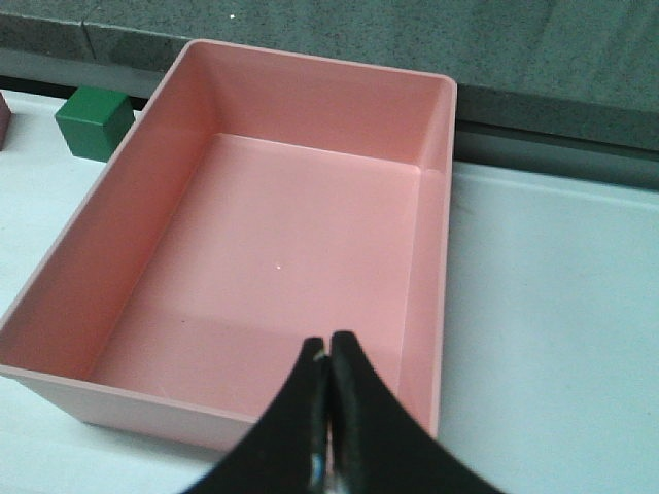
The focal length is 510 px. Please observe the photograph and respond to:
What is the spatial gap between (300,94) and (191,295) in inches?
8.24

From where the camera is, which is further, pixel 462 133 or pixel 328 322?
pixel 462 133

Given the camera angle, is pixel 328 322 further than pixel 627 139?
No

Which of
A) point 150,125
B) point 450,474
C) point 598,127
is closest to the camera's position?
point 450,474

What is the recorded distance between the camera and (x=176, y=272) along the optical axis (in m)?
0.417

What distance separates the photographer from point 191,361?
370 millimetres

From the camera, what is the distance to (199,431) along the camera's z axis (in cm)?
29.4

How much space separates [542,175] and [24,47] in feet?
1.744

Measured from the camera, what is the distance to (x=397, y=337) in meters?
0.393

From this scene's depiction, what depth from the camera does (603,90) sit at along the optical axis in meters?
0.453

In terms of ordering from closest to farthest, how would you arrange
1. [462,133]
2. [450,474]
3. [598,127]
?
1. [450,474]
2. [598,127]
3. [462,133]

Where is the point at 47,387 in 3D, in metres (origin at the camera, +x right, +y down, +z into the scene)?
(-0.148, 0.081, 0.273)

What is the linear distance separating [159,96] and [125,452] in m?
0.260

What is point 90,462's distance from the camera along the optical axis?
327mm

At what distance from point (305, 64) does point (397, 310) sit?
8.97 inches

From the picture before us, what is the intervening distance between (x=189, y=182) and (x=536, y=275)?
0.324 metres

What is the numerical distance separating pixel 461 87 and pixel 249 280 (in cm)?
25.0

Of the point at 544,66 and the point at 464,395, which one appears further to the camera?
the point at 544,66

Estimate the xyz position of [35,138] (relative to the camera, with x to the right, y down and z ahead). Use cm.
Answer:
(-28.9, -9.6, 50.8)

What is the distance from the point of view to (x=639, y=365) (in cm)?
39.2

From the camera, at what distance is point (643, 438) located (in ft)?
1.173

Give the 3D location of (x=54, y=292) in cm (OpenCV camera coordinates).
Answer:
(-16.5, 3.5, 31.1)

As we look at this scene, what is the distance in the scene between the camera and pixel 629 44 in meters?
0.504
